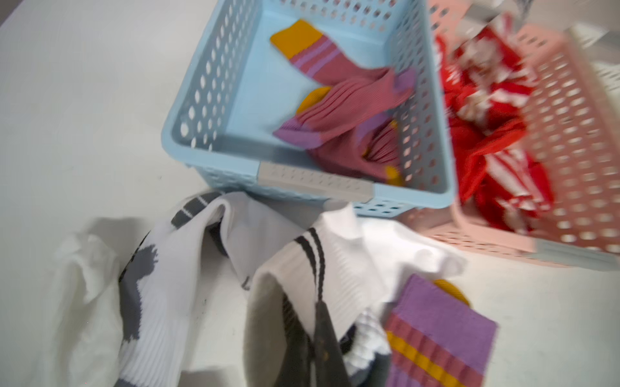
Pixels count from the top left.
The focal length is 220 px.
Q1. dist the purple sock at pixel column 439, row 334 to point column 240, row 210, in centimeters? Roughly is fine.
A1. 19 centimeters

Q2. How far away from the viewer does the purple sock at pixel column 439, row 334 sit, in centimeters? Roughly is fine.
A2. 18 centimeters

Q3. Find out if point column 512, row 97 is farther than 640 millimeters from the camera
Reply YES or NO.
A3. NO

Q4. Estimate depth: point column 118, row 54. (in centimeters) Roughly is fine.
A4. 25 centimeters

